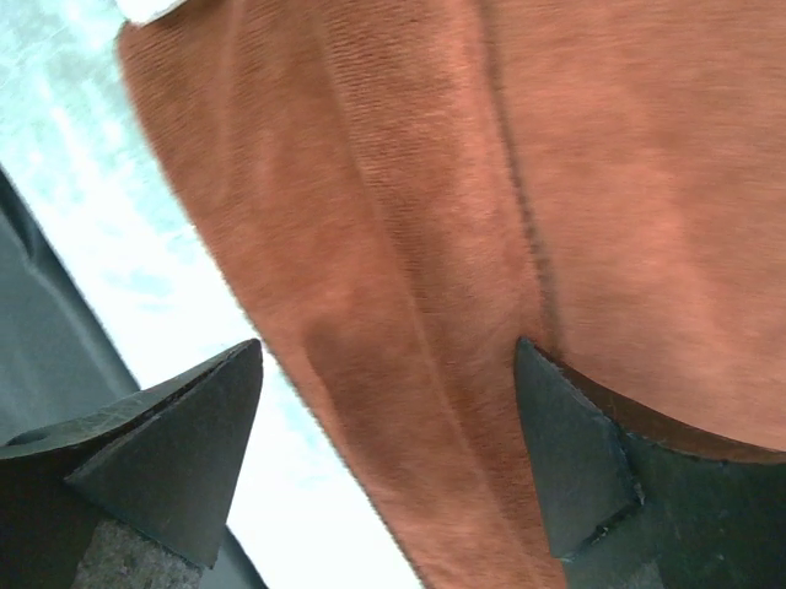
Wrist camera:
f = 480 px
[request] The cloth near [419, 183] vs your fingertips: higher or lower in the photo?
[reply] higher
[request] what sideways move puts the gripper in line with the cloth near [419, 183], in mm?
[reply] right 10
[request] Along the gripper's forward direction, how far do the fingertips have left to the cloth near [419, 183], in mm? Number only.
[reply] 33
